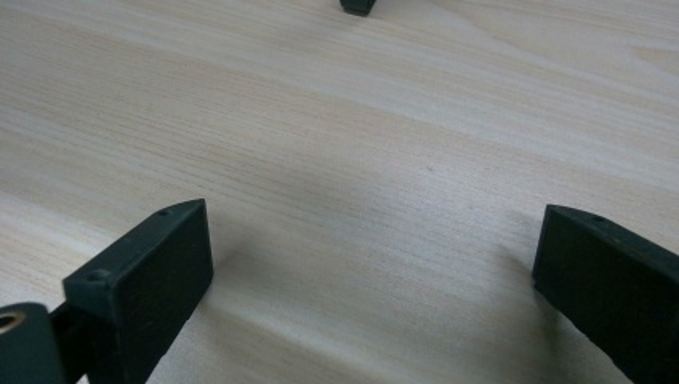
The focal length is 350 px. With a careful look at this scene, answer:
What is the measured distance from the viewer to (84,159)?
117 millimetres

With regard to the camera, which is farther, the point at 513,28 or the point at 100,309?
the point at 513,28

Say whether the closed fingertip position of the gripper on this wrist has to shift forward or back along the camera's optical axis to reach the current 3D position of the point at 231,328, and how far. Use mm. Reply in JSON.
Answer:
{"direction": "back", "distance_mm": 20}

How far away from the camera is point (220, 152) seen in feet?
0.387

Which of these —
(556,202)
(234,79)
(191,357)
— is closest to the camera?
(191,357)

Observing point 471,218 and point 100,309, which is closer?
point 100,309

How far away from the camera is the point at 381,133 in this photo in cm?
12.2

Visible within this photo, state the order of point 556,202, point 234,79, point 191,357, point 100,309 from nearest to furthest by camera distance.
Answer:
point 100,309 → point 191,357 → point 556,202 → point 234,79

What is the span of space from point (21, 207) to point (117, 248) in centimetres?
7.5

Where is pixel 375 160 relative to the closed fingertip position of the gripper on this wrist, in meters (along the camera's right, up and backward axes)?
(0.003, 0.017, -0.004)

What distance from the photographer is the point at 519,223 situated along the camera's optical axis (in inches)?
4.18

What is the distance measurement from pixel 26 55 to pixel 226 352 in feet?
0.480

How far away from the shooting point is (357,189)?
11.2 centimetres

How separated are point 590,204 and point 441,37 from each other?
85mm

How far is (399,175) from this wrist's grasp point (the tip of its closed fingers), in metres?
0.016

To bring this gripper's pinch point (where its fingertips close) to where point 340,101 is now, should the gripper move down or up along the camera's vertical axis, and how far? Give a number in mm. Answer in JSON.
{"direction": "up", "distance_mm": 40}

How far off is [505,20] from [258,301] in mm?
151

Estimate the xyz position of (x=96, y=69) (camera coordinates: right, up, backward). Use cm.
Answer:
(-9.6, 4.8, -13.6)

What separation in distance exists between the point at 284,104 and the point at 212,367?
87 mm

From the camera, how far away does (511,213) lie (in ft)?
0.354

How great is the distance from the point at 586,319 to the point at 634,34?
0.461 ft

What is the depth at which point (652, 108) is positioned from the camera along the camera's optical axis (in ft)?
0.417

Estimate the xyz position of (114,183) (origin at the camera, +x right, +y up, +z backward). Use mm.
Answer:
(-73, 3, -113)

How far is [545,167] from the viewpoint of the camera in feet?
0.379

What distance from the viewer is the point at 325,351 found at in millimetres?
90

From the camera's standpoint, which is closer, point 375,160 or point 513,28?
point 375,160

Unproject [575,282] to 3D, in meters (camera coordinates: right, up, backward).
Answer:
(0.049, -0.019, -0.072)
